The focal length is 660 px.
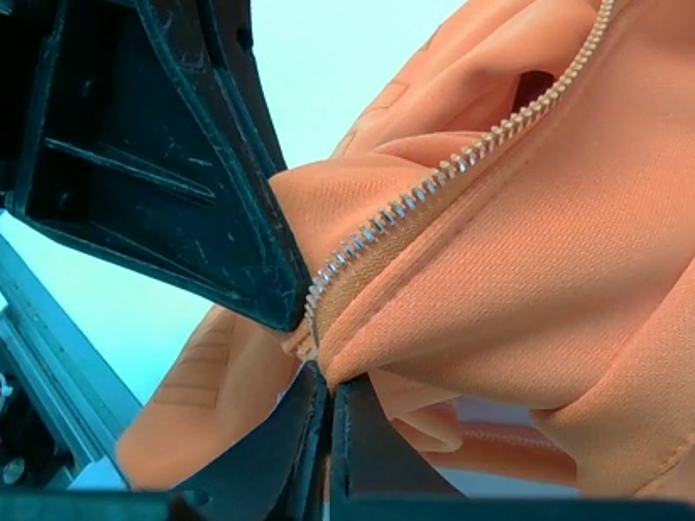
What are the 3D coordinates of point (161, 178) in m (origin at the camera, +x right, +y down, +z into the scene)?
(-0.046, -0.020, 0.168)

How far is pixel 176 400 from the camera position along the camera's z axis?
352 mm

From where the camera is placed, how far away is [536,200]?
0.150m

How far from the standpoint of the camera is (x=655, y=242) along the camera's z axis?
0.154 meters

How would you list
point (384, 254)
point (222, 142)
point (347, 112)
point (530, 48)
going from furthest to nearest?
point (347, 112) → point (530, 48) → point (222, 142) → point (384, 254)

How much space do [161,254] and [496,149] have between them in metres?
0.088

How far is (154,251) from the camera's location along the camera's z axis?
0.173 meters

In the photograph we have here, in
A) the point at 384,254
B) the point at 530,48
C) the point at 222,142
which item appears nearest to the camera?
the point at 384,254

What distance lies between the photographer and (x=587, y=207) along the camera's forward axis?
0.153 m

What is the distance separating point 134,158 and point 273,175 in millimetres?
36

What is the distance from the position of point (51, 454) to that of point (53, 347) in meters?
0.106

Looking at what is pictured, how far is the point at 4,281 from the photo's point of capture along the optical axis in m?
0.640

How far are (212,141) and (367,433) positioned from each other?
0.294 feet

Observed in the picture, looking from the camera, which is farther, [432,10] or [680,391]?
[432,10]

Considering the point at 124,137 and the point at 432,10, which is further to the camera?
the point at 432,10

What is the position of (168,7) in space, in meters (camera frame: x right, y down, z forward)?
(-0.042, -0.060, 0.161)

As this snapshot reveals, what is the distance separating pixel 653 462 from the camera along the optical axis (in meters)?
0.155

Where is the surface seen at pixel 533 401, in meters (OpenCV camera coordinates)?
(0.044, 0.033, 0.153)

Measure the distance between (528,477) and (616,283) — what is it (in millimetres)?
152

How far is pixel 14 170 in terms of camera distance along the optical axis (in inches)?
6.89

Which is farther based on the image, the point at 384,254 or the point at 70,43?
the point at 70,43

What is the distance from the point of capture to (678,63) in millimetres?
196
